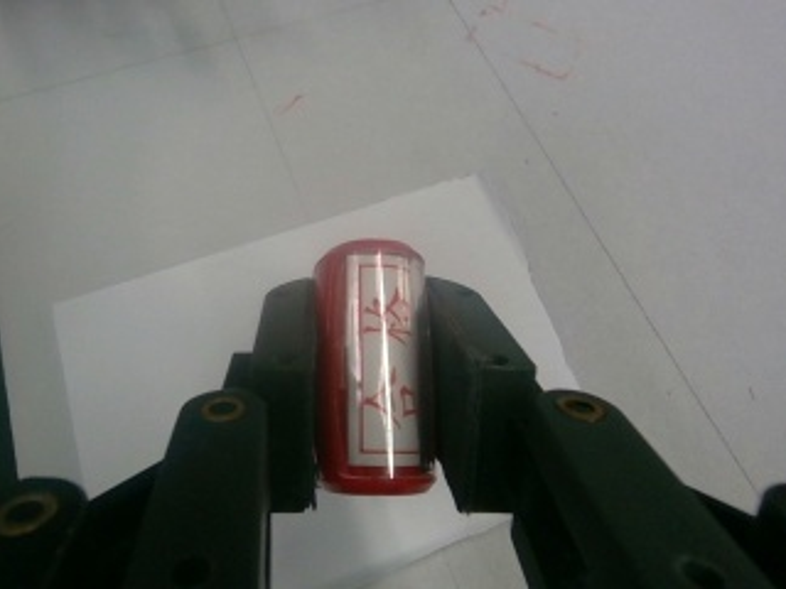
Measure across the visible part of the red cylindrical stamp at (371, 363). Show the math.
Real size ≈ 4.2 cm
Edges: (368, 241), (376, 493)
Size in pixels = √((376 − 368)² + (493 − 241)²) = 252 px
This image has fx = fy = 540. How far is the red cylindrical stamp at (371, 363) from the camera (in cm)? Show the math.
Distance = focal length × real size ÷ size in pixels = 540 × 4.2 ÷ 252 = 9.0 cm
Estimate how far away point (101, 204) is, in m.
0.187
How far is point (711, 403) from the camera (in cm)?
16.1
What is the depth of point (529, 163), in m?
0.194
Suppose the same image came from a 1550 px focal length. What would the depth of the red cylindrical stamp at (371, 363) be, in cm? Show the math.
Distance = focal length × real size ÷ size in pixels = 1550 × 4.2 ÷ 252 = 25.8 cm
